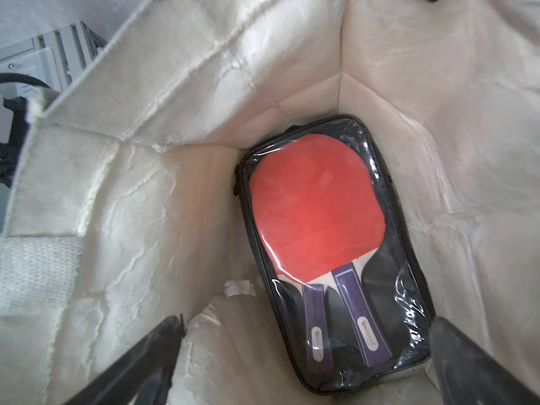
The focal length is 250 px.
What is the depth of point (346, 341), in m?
0.285
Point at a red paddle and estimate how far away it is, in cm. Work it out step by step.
Location: (319, 218)
Edges: (277, 272), (383, 236)
Span in pixels = sqrt((383 - 277)^2 + (272 - 236)^2) = 112 px
Actual span ≈ 13.7 cm
Distance = focal length * actual span / span in pixels = 250 * 13.7 / 112 = 30.6 cm
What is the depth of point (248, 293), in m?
0.303
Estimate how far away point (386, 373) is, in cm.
27.7
